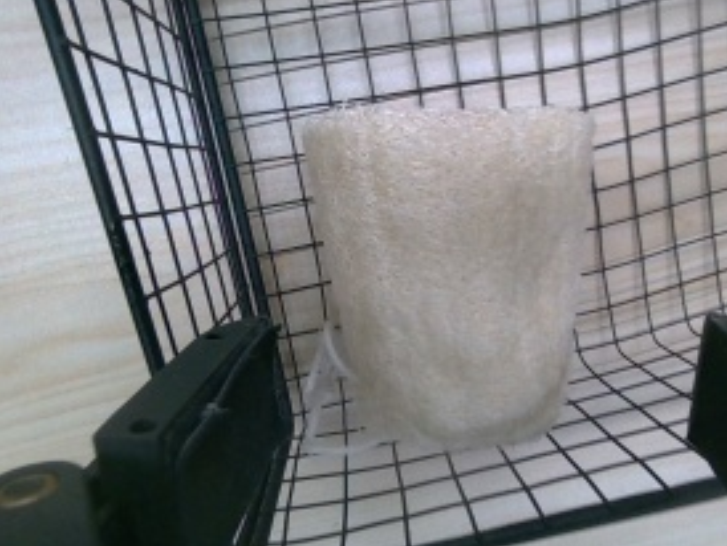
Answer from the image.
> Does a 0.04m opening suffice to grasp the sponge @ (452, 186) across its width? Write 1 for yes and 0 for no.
0
